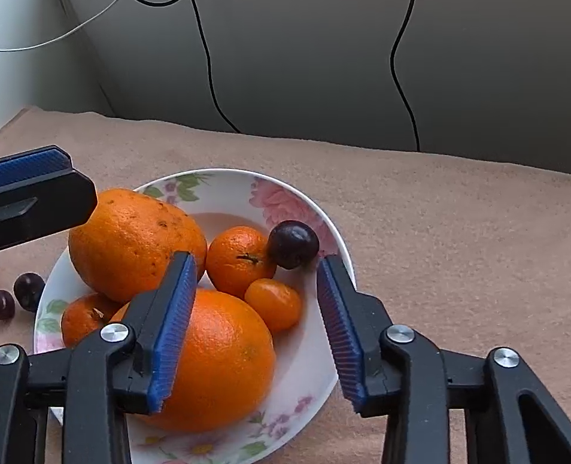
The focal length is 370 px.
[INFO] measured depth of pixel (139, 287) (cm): 15.8
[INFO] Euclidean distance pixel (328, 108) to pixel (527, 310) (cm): 30.5
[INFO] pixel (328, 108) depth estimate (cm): 39.5
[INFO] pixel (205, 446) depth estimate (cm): 13.7
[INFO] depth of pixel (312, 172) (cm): 25.3
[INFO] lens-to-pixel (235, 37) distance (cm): 36.1
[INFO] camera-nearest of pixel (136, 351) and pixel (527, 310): pixel (136, 351)
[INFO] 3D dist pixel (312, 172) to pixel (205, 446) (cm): 18.5
